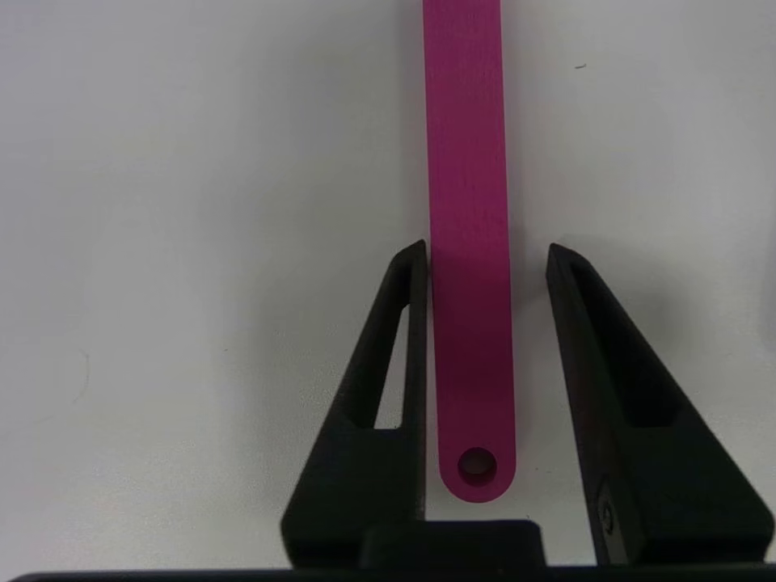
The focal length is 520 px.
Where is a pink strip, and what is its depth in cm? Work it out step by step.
Position in the image: (459, 78)
Endpoints: (431, 251), (508, 249)
Apparent span = √((508 − 431)² + (251 − 249)²) = 77 px
True span ≈ 1.7 cm
Depth = focal length × true span ÷ apparent span = 520 × 1.7 ÷ 77 = 11.5 cm
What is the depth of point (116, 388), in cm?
13.0
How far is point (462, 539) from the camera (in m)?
0.060
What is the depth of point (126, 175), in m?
0.130
